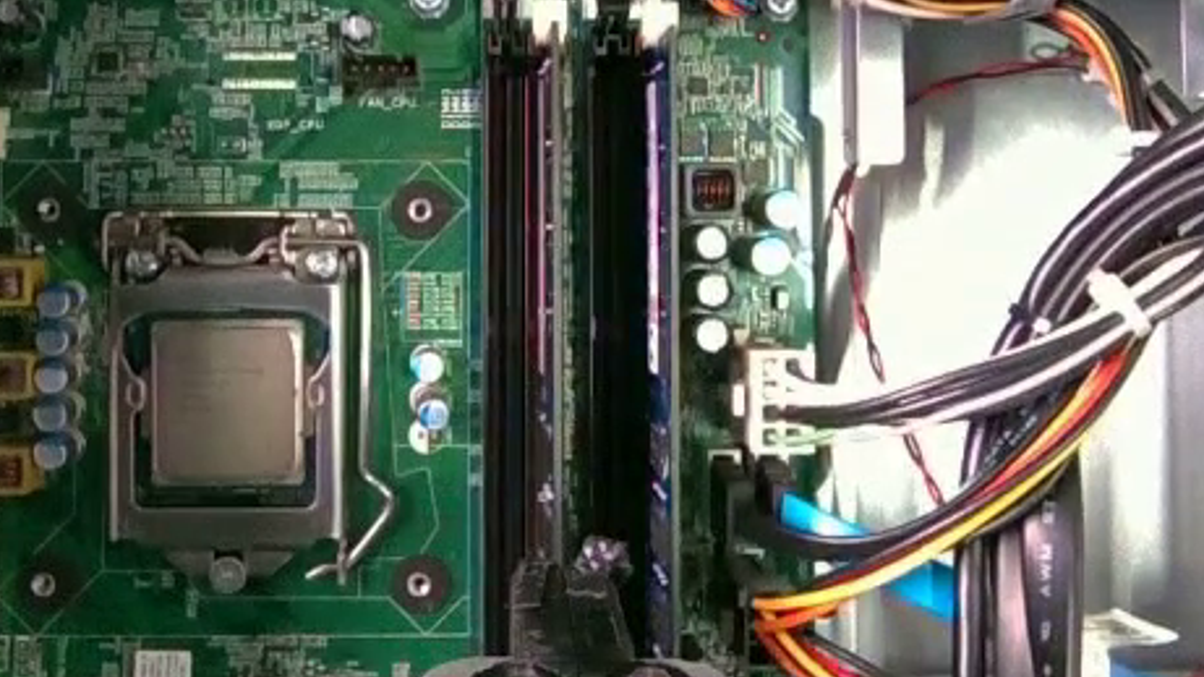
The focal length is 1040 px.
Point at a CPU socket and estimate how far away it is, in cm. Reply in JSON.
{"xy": [231, 411], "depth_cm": 20.2}
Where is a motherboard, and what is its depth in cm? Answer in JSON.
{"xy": [270, 113], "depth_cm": 21.1}
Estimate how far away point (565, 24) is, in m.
0.207
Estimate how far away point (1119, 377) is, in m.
0.159
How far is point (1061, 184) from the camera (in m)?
0.231
